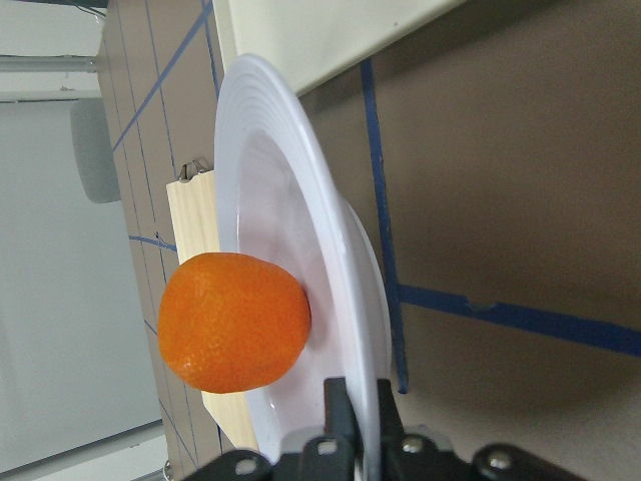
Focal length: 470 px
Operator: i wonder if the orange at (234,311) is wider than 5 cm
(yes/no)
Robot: yes
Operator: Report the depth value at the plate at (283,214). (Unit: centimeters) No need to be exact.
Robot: 25 cm
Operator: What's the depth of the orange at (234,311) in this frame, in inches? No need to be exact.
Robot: 8 in
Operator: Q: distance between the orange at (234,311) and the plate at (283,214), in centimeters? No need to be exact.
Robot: 7 cm
